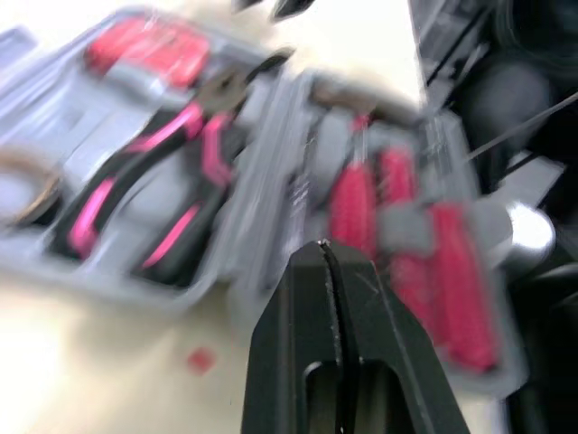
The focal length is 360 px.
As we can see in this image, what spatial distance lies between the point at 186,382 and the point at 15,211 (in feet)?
0.273

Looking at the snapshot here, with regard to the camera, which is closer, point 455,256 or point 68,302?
point 68,302

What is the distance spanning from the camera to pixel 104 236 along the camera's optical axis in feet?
0.417

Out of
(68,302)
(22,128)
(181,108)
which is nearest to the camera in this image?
(68,302)

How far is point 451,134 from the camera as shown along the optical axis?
0.250 meters

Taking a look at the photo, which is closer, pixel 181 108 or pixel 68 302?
pixel 68 302

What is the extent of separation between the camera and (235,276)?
133 mm

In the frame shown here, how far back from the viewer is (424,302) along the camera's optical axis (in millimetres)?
156

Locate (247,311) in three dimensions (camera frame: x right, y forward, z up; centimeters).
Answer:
(-1.5, 12.6, -3.3)

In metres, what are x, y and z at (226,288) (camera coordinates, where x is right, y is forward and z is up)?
(-0.024, 0.135, -0.027)

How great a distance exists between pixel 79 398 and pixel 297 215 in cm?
10.8

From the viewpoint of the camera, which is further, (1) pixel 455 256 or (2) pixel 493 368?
(1) pixel 455 256

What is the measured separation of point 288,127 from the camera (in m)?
0.205

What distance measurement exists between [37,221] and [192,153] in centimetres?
6.8

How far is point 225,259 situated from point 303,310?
77 mm

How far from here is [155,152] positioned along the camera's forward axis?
0.158 m

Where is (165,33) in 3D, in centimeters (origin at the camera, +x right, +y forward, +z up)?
(-7.8, 22.1, 11.5)

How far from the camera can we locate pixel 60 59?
180mm

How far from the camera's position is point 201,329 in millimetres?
127

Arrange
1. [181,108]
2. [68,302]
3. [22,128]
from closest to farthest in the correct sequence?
[68,302], [22,128], [181,108]

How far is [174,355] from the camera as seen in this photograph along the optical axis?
0.393 ft

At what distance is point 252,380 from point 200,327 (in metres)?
0.077

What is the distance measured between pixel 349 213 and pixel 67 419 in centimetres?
13.2
